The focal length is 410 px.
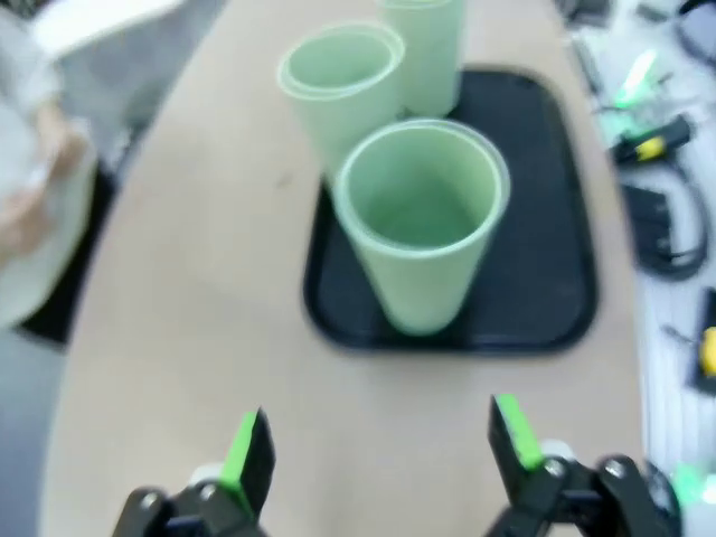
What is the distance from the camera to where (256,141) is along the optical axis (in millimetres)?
464

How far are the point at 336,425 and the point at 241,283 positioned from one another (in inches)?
6.49

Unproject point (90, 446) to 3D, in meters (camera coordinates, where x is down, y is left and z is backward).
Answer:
(0.180, 0.281, -0.336)

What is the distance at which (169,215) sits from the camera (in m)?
0.442

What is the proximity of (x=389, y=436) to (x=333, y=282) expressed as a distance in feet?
0.474

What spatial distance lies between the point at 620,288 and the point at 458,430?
0.197 meters

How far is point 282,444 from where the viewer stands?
1.038 ft

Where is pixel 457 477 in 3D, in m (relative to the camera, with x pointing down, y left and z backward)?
(0.157, -0.078, -0.285)

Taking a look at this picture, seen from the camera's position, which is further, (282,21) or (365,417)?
(282,21)

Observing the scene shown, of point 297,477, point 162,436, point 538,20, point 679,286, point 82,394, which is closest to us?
point 297,477

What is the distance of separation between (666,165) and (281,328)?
0.643m

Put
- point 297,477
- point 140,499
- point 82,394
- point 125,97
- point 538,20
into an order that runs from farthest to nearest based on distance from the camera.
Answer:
point 125,97, point 538,20, point 82,394, point 297,477, point 140,499

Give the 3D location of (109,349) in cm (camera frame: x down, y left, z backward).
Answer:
(8.1, 26.9, -38.1)

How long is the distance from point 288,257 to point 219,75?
0.350m

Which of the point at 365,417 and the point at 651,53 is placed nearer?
the point at 365,417

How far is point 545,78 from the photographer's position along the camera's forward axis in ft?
1.427

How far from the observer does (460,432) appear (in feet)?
0.982

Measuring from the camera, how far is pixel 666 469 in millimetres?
354

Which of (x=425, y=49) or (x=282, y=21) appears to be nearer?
(x=425, y=49)

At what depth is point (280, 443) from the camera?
31.6 cm

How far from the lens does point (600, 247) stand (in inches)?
13.30

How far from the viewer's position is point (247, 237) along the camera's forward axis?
0.408 m

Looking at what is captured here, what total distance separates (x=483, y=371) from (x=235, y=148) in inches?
14.75
